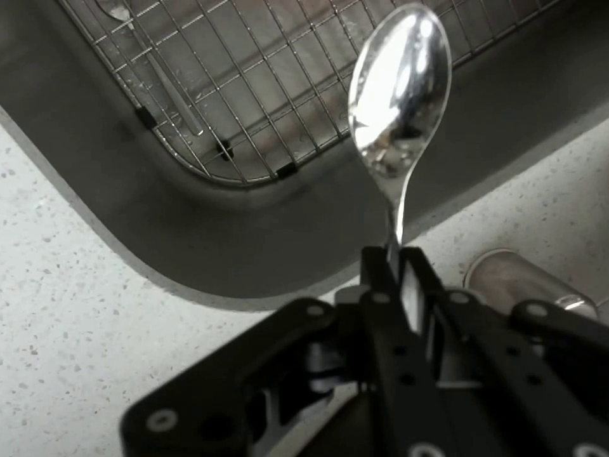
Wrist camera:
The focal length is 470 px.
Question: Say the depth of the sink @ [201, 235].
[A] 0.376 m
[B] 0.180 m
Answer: A

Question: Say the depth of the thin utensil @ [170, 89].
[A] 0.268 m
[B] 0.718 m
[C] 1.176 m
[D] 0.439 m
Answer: D

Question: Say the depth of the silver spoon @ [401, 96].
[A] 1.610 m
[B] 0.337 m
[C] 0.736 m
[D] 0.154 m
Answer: D

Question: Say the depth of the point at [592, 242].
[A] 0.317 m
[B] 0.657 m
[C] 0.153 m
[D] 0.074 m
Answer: A

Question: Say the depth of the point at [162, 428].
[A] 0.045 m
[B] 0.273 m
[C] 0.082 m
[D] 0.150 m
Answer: C

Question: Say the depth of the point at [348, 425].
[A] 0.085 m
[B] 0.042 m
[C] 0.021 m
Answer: A

